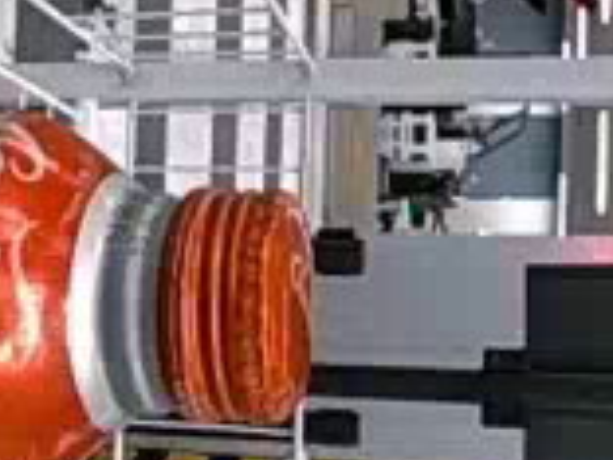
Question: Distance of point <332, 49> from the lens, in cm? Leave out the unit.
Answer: 665

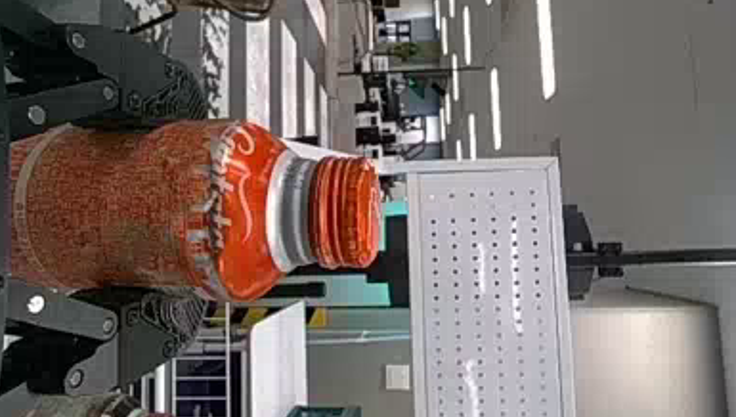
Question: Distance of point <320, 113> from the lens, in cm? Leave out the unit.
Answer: 594

